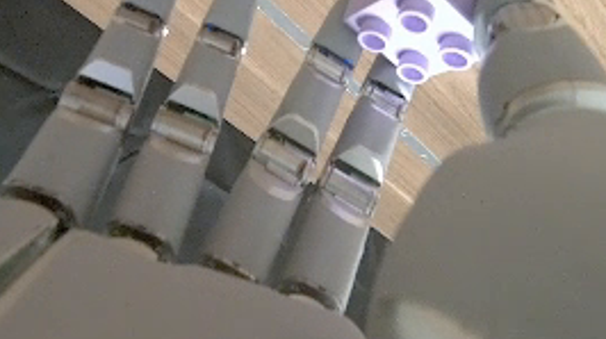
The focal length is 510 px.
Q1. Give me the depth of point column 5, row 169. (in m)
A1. around 0.484 m

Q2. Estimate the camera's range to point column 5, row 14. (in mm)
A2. around 472 mm

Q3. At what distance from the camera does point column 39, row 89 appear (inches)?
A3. around 19.5 in

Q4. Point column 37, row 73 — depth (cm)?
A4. around 49.2 cm

